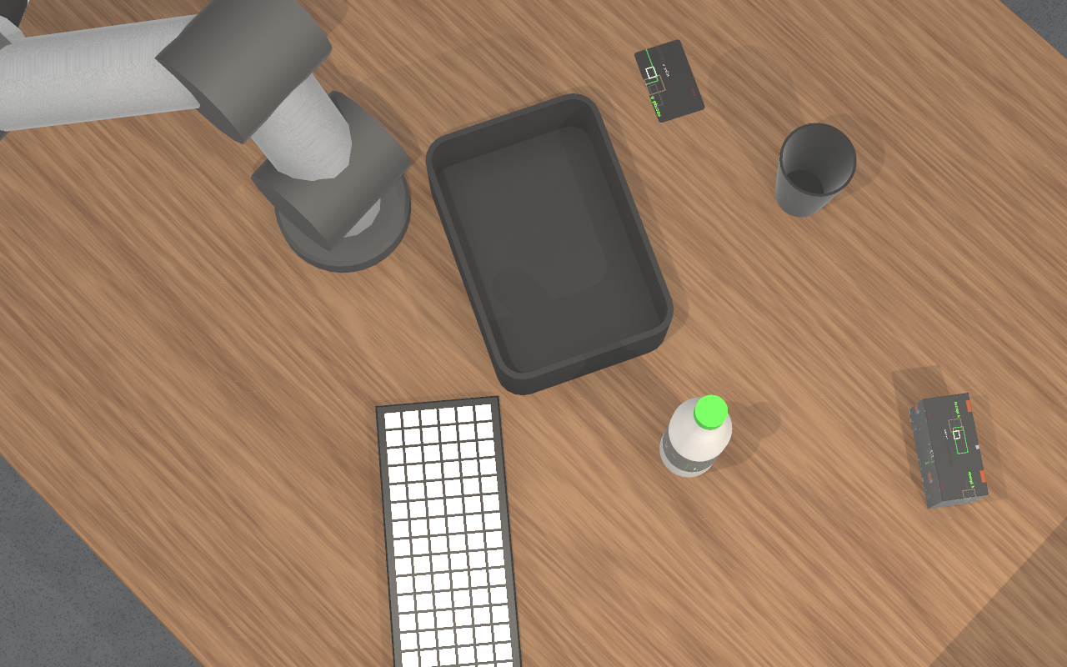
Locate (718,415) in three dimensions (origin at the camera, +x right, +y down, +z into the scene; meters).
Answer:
(0.170, 0.075, 1.575)

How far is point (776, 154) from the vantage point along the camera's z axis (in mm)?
1872

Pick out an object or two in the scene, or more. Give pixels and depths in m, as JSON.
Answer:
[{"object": "cup", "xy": [813, 168], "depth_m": 1.853}, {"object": "bin", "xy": [548, 243], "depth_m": 1.846}]

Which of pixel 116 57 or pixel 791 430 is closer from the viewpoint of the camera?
pixel 116 57

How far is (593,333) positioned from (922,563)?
41.8 cm

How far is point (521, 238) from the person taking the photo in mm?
1847

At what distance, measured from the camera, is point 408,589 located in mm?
1751

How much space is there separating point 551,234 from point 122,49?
20.17 inches

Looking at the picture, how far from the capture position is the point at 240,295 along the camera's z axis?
6.019ft

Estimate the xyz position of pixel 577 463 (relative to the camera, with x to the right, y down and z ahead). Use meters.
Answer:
(0.046, 0.136, 1.797)

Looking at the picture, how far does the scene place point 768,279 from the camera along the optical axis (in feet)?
6.042

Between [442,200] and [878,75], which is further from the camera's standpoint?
[878,75]

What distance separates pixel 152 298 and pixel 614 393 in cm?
50.3

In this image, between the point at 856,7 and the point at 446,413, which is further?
the point at 856,7

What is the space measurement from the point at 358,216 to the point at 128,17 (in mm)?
409

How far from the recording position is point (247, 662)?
175.1cm

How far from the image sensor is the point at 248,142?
1.872 metres

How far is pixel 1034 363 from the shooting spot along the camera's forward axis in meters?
1.823
